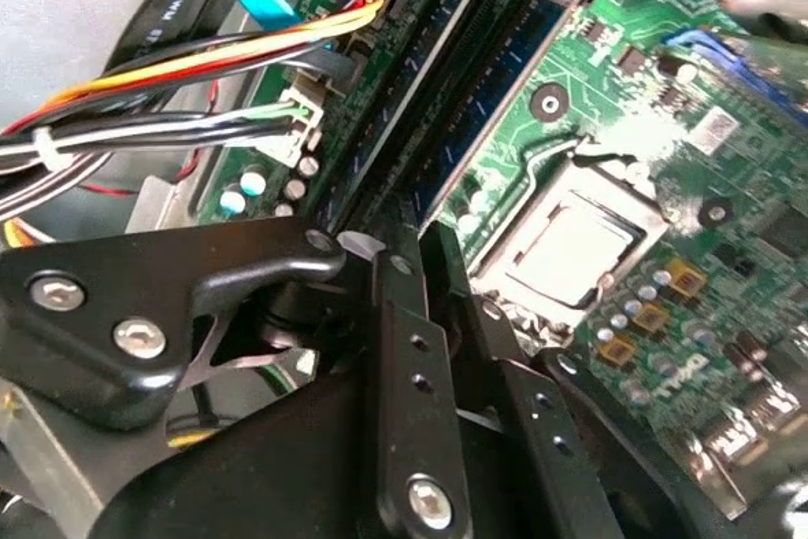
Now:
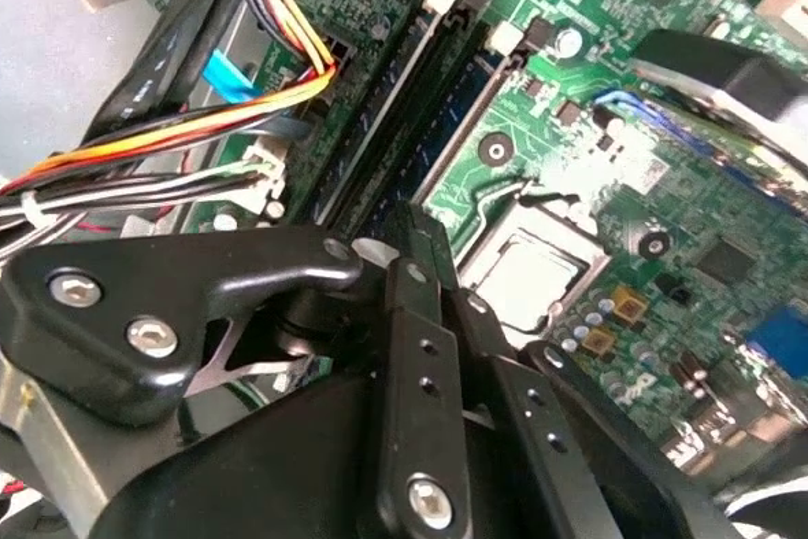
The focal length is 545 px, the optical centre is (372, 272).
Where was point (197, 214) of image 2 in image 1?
[225, 169]
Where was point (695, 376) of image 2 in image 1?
[753, 356]
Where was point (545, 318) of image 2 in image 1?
[595, 292]
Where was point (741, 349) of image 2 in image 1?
[801, 328]
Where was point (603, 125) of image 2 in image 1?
[671, 74]
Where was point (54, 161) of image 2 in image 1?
[73, 91]
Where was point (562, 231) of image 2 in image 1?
[617, 194]
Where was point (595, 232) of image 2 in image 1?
[653, 196]
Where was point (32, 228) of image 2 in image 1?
[46, 172]
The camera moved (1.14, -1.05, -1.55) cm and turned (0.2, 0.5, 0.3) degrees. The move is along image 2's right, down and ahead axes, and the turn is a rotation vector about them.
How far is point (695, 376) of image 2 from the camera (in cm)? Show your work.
In image 1: (753, 356)
Lens distortion: small
With the camera's turn undone = (753, 356) rotated by (-0.2, -0.5, -0.3) degrees = (747, 355)
Parallax in x = 747 - 695 = 52 px
Pixels from centre = 747 - 372 = 375 px
Depth = (focal length × move right - pixels from centre × move ahead) / parallax = (545 × 1.14 - 375 × (-1.55)) / 52 = (621.3 - (-581.25)) / 52 = 1202.55 / 52 = 23.1 cm
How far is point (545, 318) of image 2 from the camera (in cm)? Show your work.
In image 1: (595, 292)
Lens distortion: small
With the camera's turn undone = (595, 292) rotated by (-0.2, -0.5, -0.3) degrees = (590, 293)
Parallax in x = 590 - 545 = 45 px
Pixels from centre = 590 - 372 = 218 px
Depth = (focal length × move right - pixels from centre × move ahead) / parallax = (545 × 1.14 - 218 × (-1.55)) / 45 = (621.3 - (-337.9)) / 45 = 959.2 / 45 = 21.3 cm
